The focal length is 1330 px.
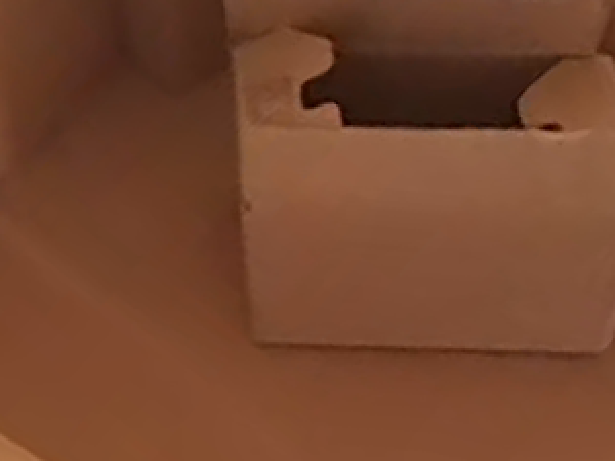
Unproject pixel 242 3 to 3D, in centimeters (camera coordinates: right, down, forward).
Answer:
(-3.2, -11.4, 66.1)

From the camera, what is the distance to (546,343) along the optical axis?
715mm

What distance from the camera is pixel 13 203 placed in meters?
0.79

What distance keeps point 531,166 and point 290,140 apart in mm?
110

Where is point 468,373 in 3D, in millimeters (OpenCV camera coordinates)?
(87, 77, 718)

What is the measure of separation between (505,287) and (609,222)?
0.225 feet

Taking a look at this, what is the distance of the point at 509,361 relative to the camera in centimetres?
72.3

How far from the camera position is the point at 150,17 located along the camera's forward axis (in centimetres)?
78.1

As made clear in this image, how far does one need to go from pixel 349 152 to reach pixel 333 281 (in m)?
0.10

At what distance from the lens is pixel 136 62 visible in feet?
2.69

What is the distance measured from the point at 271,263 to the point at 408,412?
109mm

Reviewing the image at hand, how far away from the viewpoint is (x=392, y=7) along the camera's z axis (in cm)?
65.9

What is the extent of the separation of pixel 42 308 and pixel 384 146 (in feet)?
0.81

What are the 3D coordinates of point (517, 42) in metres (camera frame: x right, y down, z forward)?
(0.106, -0.095, 0.664)

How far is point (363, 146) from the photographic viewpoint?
59.9cm

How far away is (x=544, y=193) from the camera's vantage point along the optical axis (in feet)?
2.00

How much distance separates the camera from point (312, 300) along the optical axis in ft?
2.28
